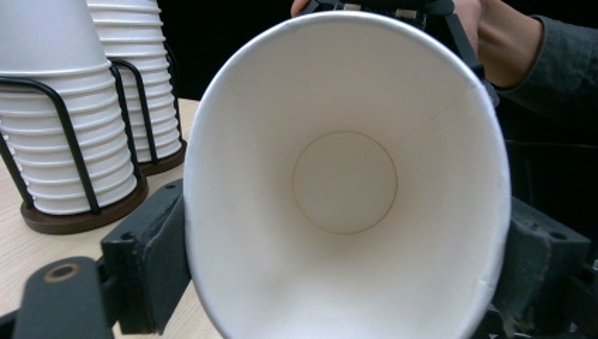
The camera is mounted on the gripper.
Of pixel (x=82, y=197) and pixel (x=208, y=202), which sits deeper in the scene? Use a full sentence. Between pixel (x=82, y=197) and pixel (x=208, y=202), the one lying at greater depth is pixel (x=82, y=197).
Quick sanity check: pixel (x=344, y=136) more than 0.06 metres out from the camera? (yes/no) Yes
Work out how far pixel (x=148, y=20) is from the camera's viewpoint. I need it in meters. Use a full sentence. The range from the camera to pixel (x=148, y=20) is 0.312 metres.
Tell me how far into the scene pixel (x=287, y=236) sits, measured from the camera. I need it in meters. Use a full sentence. Pixel (x=287, y=236) lies at roughly 0.114 metres from the camera.
